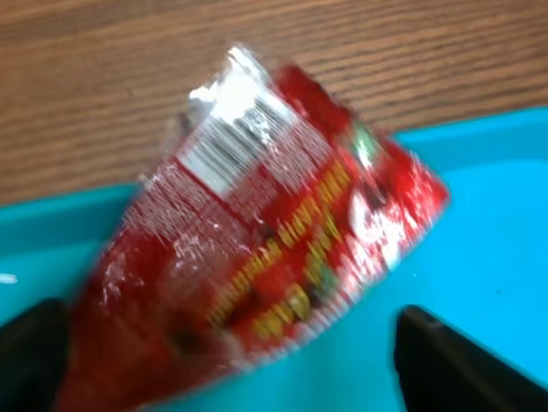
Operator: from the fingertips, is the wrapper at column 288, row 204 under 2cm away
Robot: No.
